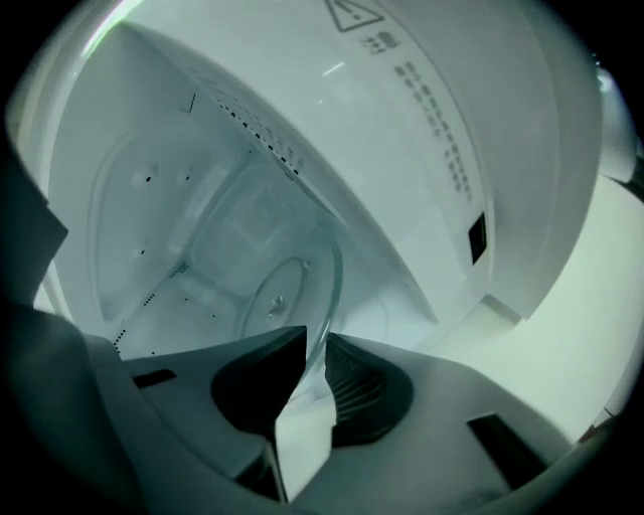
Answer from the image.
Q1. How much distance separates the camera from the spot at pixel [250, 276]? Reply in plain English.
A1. The spot at pixel [250, 276] lies at roughly 30.4 cm from the camera.

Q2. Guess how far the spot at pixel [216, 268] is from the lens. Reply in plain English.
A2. Relative to the camera, the spot at pixel [216, 268] sits at a depth of 28.1 cm.

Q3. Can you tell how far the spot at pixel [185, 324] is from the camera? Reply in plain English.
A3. The image puts the spot at pixel [185, 324] at a depth of 19.9 cm.

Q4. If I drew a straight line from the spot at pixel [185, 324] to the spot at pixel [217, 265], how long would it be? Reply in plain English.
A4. Measured in 3D, the distance from the spot at pixel [185, 324] to the spot at pixel [217, 265] is 13.0 cm.

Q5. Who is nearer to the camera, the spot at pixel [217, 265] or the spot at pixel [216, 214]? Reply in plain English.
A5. Between the spot at pixel [217, 265] and the spot at pixel [216, 214], the one more in the foreground is the spot at pixel [216, 214].

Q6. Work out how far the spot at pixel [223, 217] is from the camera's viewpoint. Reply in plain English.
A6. Relative to the camera, the spot at pixel [223, 217] sits at a depth of 24.1 cm.

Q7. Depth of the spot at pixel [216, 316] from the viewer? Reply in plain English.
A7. The estimated depth of the spot at pixel [216, 316] from the camera is 26.4 cm.

